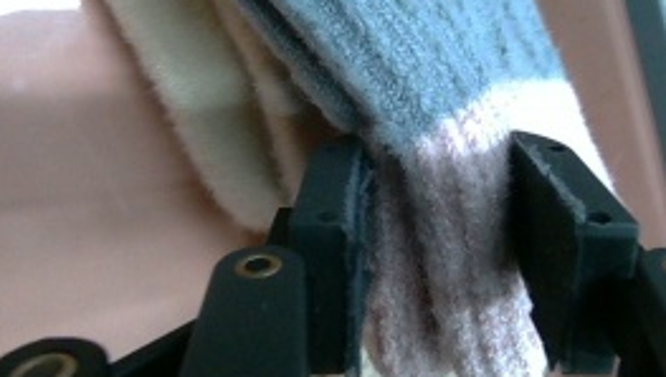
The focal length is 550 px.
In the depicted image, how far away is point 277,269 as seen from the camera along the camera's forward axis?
6.9cm

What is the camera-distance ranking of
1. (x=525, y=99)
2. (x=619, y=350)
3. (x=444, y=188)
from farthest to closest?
1. (x=525, y=99)
2. (x=444, y=188)
3. (x=619, y=350)

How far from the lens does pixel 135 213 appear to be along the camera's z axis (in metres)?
0.153

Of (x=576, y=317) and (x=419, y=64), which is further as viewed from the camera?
(x=419, y=64)

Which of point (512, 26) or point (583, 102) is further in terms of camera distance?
point (583, 102)

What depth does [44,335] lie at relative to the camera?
140mm

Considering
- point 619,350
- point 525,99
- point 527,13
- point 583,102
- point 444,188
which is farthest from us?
point 583,102

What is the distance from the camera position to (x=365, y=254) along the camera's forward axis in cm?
8.7

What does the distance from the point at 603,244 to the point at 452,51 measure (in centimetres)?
4.9

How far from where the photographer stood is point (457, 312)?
8.9 centimetres

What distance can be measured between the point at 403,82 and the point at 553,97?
5.8cm

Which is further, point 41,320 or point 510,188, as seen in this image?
point 41,320

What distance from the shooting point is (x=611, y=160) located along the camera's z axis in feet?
0.571

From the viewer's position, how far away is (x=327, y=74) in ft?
0.301

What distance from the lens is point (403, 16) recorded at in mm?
95

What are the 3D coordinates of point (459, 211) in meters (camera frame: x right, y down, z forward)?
(0.022, 0.004, 0.092)

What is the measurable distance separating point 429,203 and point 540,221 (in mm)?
18

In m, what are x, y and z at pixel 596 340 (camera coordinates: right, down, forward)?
(0.037, 0.021, 0.075)

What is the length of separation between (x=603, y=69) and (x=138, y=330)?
0.160 m

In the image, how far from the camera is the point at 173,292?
15.7 centimetres

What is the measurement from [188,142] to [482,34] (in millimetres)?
83

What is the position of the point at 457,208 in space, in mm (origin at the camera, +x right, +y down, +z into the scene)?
(21, 3, 92)

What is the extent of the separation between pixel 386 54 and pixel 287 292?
1.80 inches
